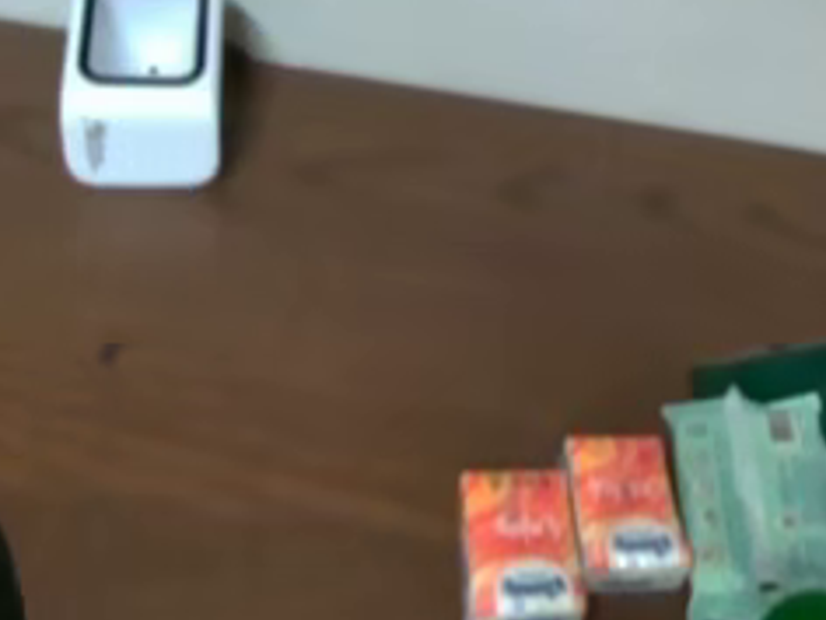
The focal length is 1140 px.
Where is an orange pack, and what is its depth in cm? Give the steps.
Pixel: (523, 576)
Endpoints: (466, 556), (571, 551)
Span in the image = √((571 - 466)² + (556 - 551)²) = 105 px
Actual span ≈ 4.9 cm
Distance from the camera = focal length × actual span / span in the image = 1140 × 4.9 / 105 = 53.2 cm
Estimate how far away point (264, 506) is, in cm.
55.3
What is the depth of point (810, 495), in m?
0.573
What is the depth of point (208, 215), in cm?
68.9
